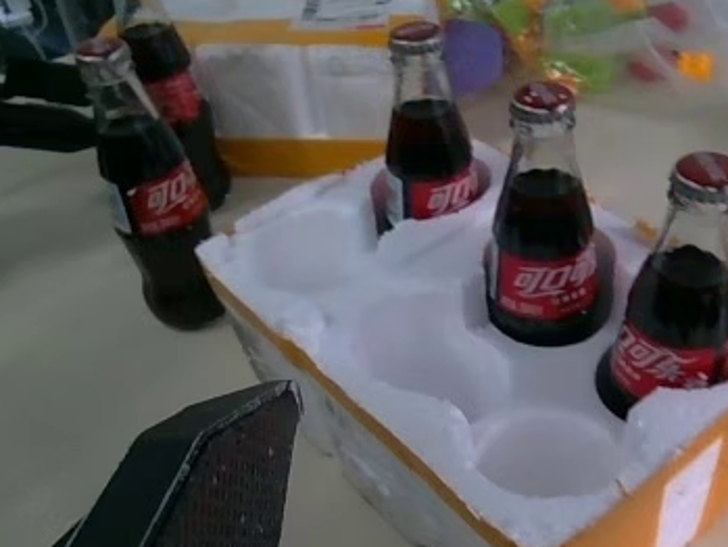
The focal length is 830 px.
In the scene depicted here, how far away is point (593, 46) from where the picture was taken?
0.682m

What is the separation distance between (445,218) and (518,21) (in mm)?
350

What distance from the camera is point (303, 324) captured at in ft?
1.233

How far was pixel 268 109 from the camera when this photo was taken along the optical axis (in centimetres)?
62.5

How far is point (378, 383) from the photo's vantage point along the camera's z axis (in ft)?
1.132

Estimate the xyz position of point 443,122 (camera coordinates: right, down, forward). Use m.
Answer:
(0.041, -0.075, 0.420)

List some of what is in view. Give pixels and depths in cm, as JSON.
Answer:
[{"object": "crate", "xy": [518, 489], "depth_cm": 30.8}]

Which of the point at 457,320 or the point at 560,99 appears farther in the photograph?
the point at 457,320

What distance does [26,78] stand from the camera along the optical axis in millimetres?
561

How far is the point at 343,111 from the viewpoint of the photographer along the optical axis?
62.1cm

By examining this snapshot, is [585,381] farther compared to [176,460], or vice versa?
[585,381]

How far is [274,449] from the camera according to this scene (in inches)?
3.59

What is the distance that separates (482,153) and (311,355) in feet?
0.564

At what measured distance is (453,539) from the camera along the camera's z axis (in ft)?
1.046

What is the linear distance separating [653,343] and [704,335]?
0.020 m

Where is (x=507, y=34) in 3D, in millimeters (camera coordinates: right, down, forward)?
(123, -200, 705)

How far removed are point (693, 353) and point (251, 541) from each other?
268 millimetres
